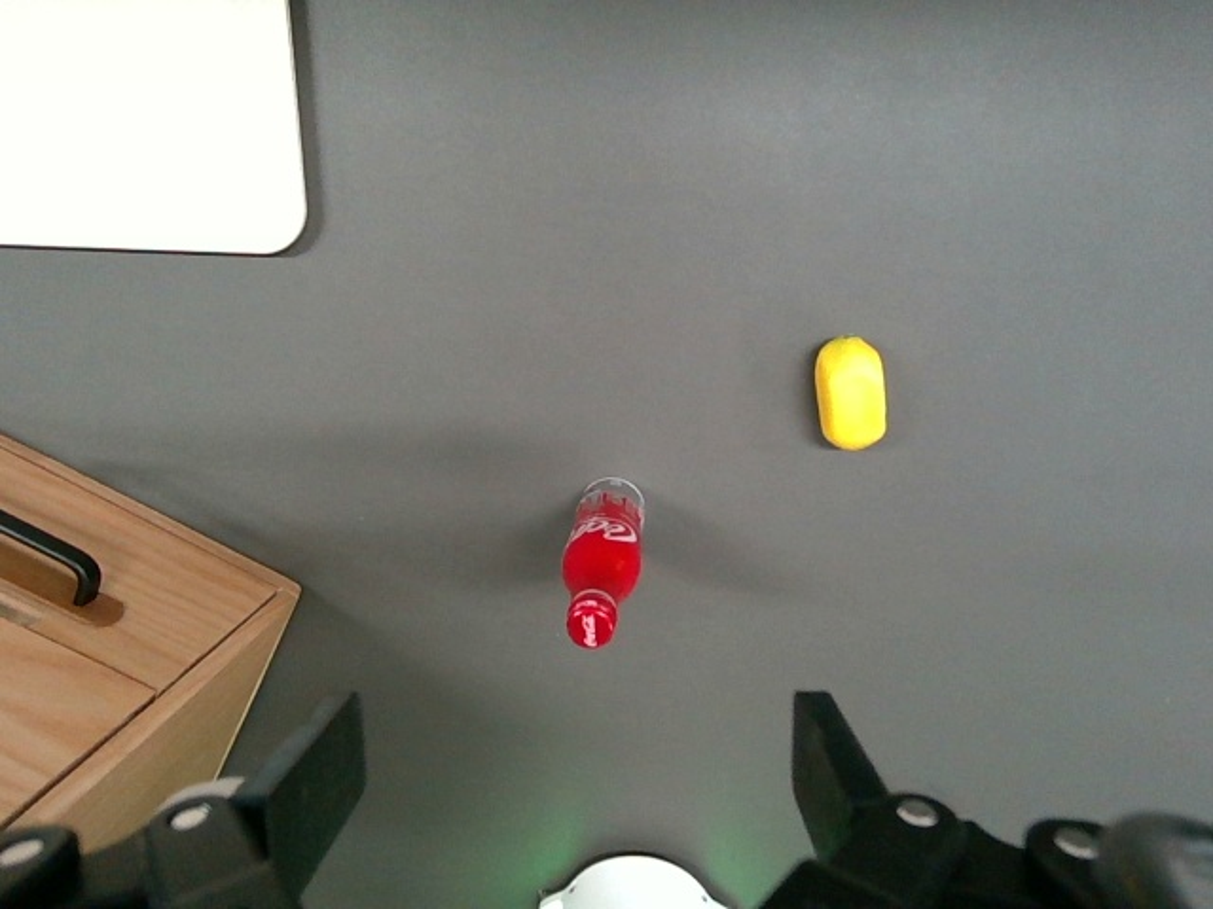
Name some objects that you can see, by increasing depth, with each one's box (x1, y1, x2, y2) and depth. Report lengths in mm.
1. wooden drawer cabinet: [0, 436, 299, 848]; 432 mm
2. red soda bottle: [563, 477, 644, 650]; 457 mm
3. yellow block: [815, 335, 887, 451]; 500 mm
4. white rectangular board: [0, 0, 307, 254]; 514 mm

